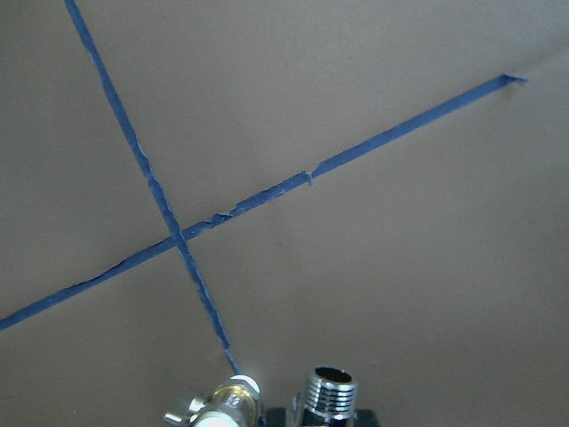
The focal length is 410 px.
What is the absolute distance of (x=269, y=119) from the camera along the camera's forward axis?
0.358 meters

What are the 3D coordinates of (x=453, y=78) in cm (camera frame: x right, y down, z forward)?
(14.0, -11.1, 34.1)

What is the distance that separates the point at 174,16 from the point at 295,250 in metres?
0.237

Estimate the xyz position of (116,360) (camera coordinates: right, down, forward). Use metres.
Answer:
(-0.151, 0.133, 0.368)

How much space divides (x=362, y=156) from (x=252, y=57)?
0.130 metres

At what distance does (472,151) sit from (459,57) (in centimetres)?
8.0

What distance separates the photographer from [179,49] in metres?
0.370

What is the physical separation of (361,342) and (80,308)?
9.94 inches

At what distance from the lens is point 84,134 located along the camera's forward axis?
14.88 inches

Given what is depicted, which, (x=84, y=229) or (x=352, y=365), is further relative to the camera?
(x=84, y=229)

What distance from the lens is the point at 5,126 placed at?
38.7 centimetres

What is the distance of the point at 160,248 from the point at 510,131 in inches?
12.31

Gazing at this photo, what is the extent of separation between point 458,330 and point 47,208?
377 millimetres

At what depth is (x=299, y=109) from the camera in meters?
0.355

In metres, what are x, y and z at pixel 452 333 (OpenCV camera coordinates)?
(0.136, 0.099, 0.335)

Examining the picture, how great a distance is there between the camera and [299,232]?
1.156ft

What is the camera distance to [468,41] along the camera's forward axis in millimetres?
341

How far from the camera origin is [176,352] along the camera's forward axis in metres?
0.362

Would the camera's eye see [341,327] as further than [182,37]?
No

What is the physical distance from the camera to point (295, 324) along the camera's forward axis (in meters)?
0.350

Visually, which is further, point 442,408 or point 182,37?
point 182,37
